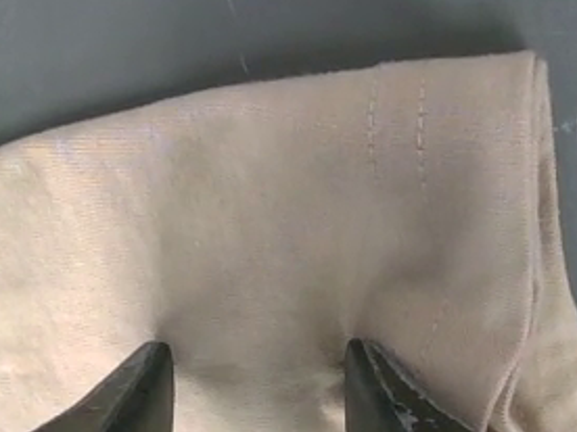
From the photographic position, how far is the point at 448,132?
0.132 metres

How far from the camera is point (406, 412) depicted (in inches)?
4.15

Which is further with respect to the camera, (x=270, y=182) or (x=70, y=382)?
(x=70, y=382)

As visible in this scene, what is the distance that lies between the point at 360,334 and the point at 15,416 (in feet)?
0.243

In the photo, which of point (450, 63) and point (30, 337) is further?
point (30, 337)

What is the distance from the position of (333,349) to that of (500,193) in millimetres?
42

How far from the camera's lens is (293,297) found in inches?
5.80

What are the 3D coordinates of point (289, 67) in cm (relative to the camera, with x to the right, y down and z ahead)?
(0.0, -2.3, 13.1)

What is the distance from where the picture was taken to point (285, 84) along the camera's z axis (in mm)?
132

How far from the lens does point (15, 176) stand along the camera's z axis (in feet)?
0.470

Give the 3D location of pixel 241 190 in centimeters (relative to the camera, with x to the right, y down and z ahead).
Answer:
(-0.8, -0.4, 14.1)

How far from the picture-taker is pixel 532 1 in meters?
0.124

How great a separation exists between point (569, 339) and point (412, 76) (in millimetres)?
54

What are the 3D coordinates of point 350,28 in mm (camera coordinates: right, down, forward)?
(9, -29, 128)

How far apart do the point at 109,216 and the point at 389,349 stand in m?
0.055

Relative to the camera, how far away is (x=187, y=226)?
14.4 cm

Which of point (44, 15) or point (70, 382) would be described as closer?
point (44, 15)

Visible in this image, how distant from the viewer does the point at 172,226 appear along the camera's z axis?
145 mm

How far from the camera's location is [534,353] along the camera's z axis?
14.2cm

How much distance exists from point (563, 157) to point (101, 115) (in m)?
0.076
